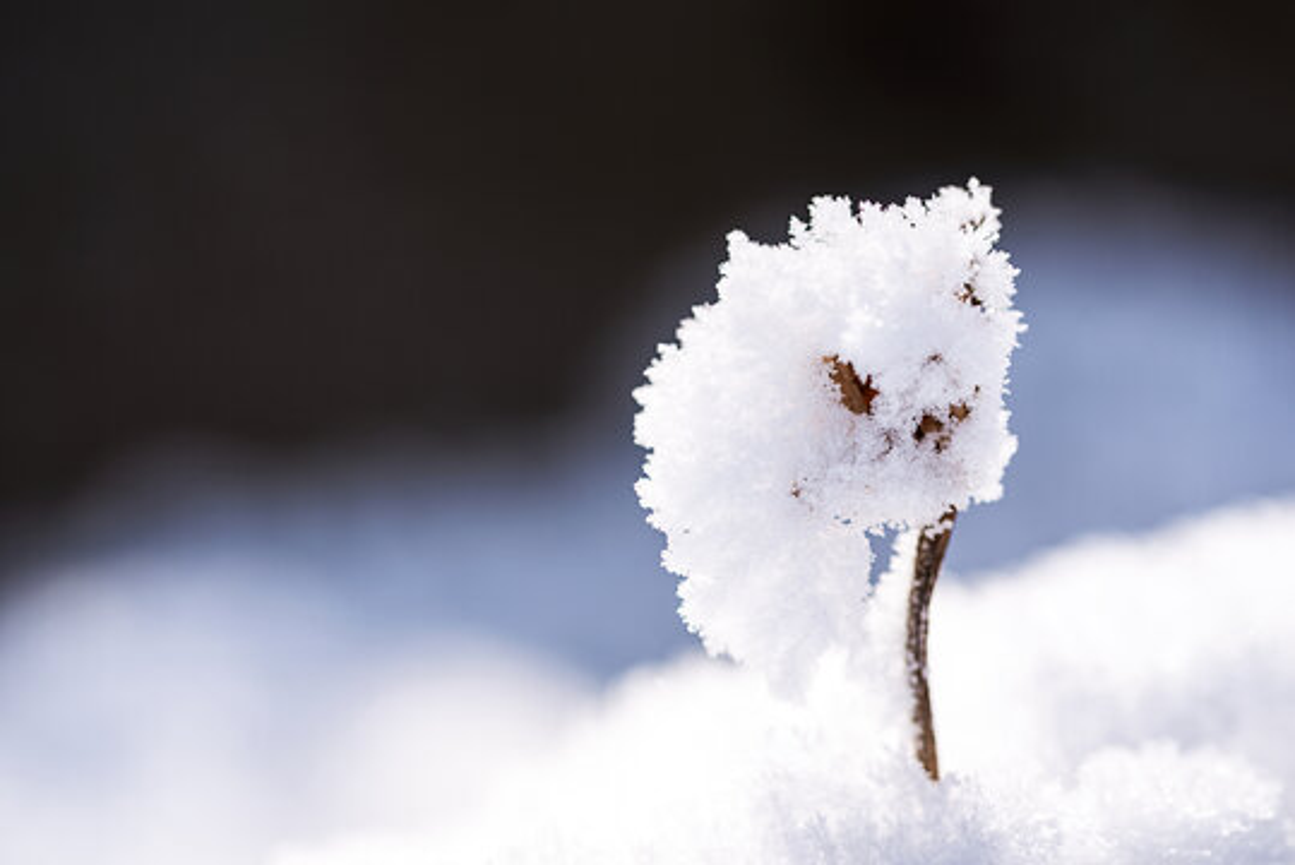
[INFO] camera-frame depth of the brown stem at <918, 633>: 0.10 m.
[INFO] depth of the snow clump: 0.10 m.
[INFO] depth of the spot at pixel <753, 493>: 0.10 m.
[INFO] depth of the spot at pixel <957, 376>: 0.09 m.
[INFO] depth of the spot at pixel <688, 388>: 0.10 m.
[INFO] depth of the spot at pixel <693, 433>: 0.10 m.
